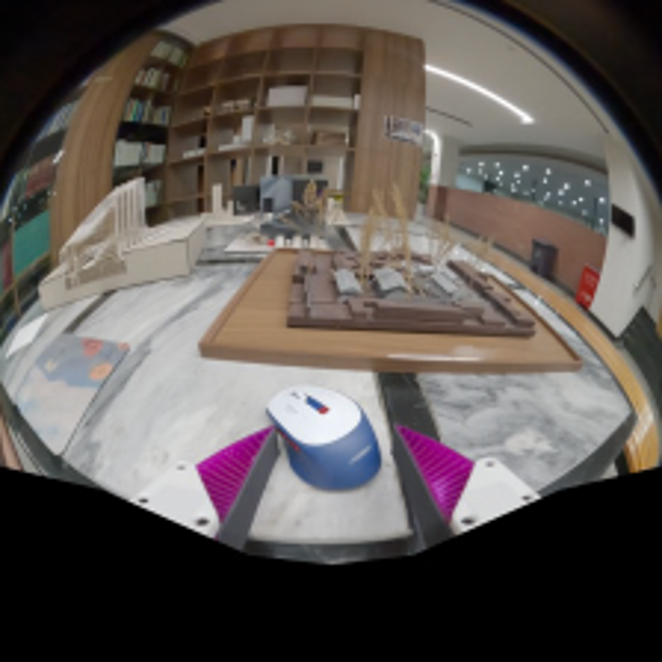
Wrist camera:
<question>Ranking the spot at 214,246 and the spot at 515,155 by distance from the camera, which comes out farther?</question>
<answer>The spot at 515,155</answer>
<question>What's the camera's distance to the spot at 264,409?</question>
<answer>23cm</answer>
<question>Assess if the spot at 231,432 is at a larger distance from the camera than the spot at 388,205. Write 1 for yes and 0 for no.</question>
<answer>0</answer>
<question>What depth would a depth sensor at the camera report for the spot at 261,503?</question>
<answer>15cm</answer>
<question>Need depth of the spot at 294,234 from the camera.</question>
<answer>71cm</answer>
